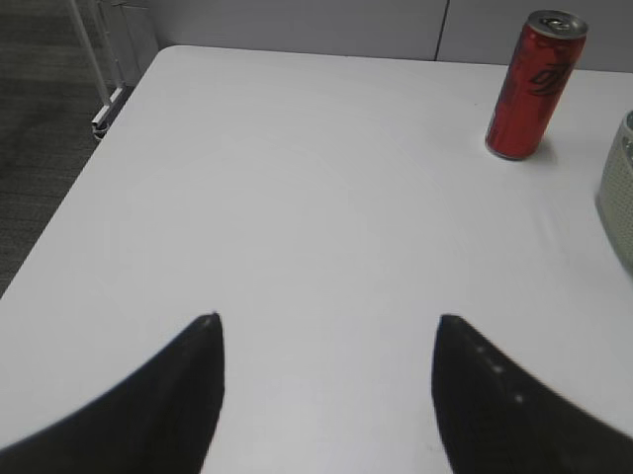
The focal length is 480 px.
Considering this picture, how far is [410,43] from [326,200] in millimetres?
301

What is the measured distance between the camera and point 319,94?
620 millimetres

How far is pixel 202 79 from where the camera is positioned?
0.64 m

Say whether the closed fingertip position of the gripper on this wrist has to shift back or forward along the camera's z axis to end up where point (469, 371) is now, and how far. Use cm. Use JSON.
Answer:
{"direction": "back", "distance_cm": 2.6}

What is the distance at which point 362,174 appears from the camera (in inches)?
20.44

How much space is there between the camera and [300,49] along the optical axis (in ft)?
2.24

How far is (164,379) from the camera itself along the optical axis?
87 mm

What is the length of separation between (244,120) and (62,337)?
1.013 feet

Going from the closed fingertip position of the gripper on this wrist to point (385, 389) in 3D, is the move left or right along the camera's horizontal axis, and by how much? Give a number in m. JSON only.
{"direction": "right", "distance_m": 0.047}

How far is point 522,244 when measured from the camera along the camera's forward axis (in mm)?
457

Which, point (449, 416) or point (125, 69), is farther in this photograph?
point (125, 69)

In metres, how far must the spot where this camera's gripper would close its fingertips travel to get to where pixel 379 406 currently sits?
0.26

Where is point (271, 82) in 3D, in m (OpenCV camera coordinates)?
(-0.062, -0.184, 0.636)

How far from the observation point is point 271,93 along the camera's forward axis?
62.0cm

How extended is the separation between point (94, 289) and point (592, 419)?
413mm

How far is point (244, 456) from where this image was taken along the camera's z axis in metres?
0.33

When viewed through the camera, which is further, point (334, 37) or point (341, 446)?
point (334, 37)

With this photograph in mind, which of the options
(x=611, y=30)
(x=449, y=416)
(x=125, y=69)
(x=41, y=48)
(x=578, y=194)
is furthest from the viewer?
(x=41, y=48)

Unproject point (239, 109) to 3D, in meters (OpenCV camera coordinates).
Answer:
(-0.097, -0.140, 0.596)

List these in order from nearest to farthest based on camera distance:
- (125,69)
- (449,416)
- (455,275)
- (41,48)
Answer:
(449,416)
(455,275)
(125,69)
(41,48)

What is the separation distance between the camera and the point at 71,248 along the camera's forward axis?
445 mm

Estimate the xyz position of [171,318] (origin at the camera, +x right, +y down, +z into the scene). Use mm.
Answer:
(-121, 78, 398)

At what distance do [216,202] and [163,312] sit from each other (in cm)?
13.0

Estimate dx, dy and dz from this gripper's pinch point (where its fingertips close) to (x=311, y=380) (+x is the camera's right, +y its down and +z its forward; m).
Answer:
(-0.008, 0.085, 0.244)

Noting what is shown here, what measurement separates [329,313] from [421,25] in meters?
0.43

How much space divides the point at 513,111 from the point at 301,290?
0.29 meters

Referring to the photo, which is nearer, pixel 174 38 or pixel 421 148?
pixel 421 148
